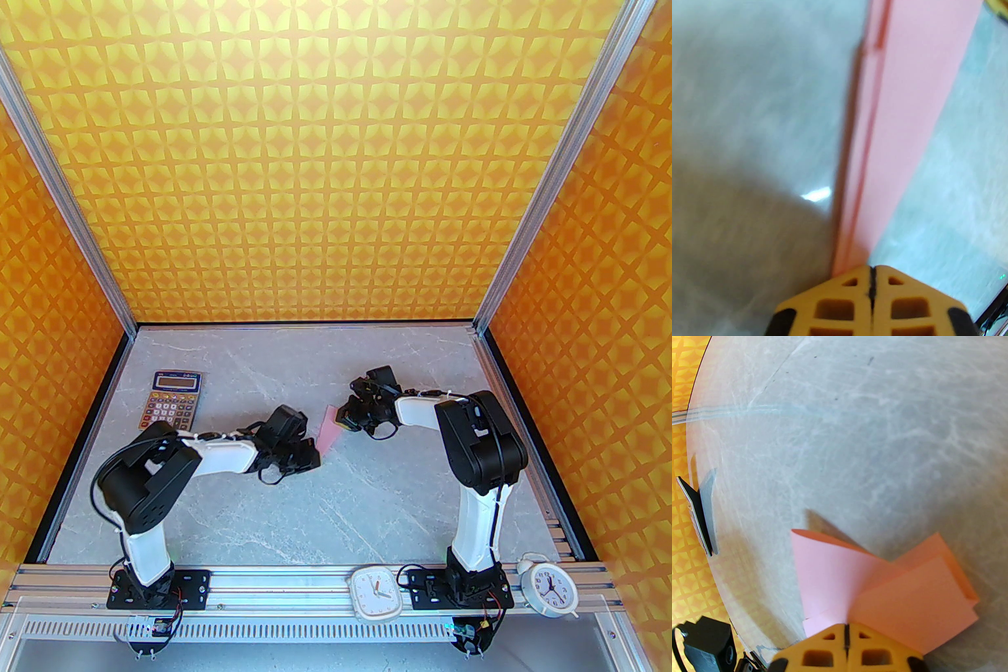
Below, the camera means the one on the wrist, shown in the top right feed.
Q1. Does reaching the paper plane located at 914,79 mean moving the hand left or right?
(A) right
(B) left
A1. A

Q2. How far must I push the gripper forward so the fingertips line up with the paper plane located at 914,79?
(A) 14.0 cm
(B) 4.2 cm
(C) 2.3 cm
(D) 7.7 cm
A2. C

